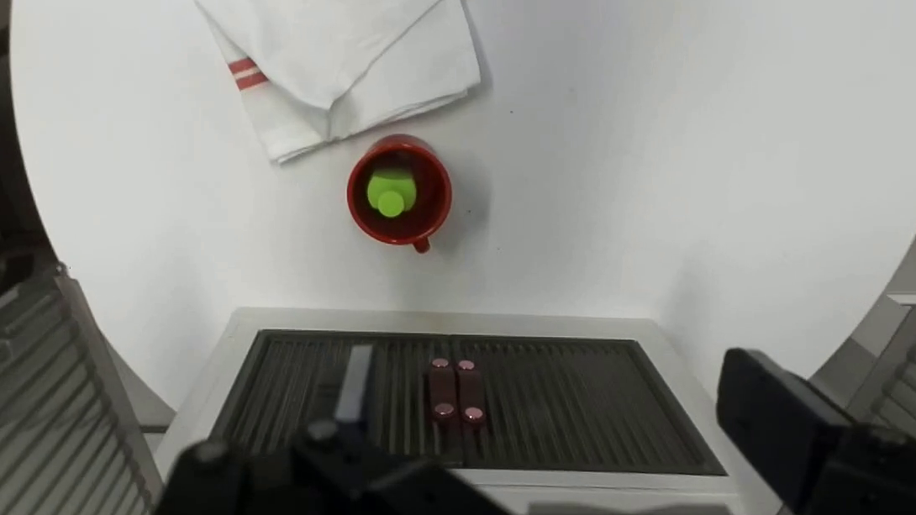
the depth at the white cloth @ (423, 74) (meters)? 0.560 m.
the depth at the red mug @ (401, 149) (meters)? 0.539 m.
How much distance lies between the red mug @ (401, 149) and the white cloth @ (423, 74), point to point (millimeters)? 79 mm.
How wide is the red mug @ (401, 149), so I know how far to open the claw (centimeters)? 9.4 cm.
